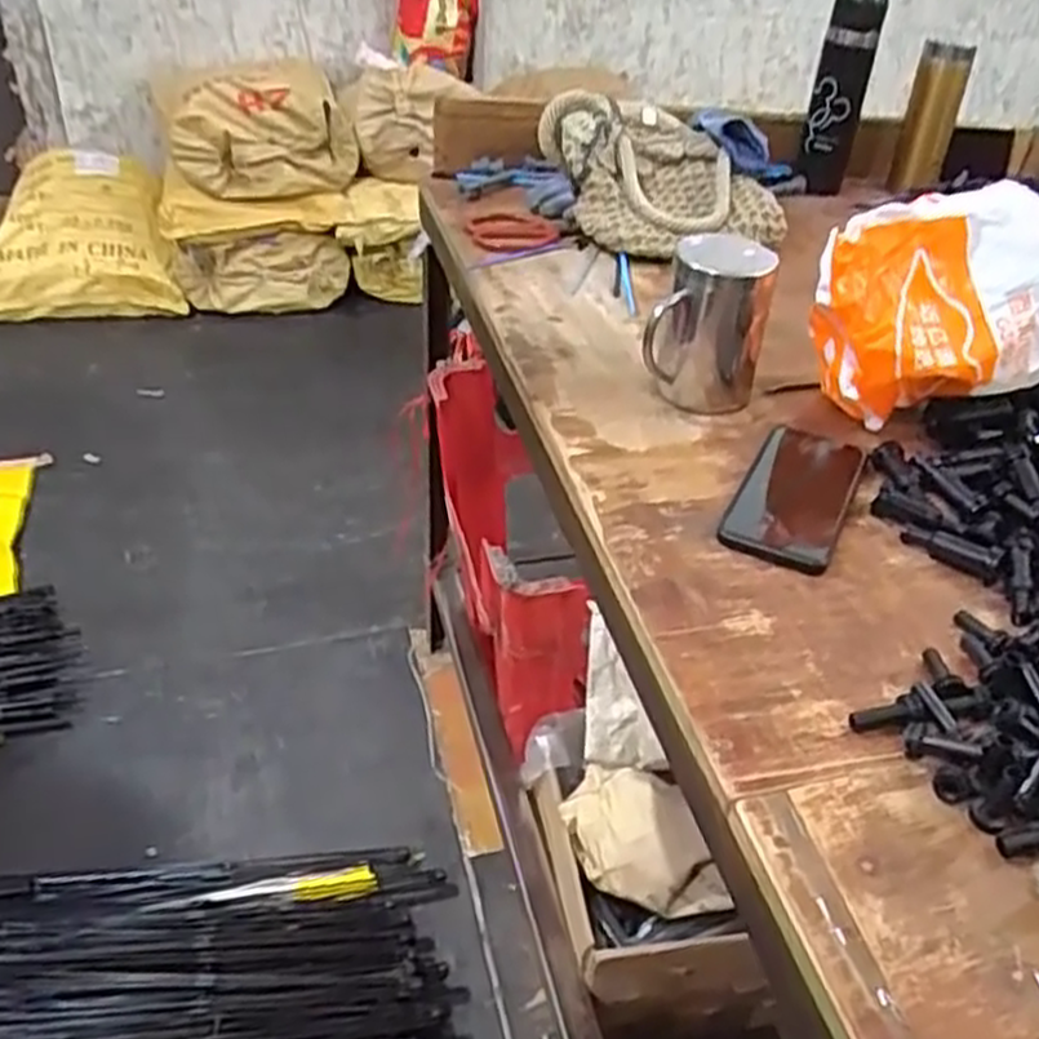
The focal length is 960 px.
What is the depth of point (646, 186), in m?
0.974
